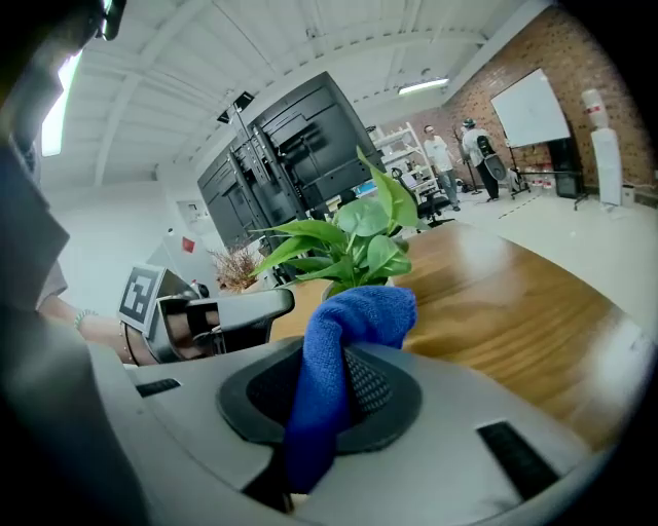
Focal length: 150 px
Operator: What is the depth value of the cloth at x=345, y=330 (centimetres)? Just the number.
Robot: 9.9
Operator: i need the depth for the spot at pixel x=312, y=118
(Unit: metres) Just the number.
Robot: 0.614
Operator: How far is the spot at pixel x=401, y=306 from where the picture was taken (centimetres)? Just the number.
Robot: 11.0
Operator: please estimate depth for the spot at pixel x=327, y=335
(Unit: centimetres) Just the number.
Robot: 9.3
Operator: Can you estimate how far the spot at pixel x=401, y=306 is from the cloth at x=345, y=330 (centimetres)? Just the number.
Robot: 4.7
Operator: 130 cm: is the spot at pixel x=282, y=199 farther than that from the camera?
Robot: no
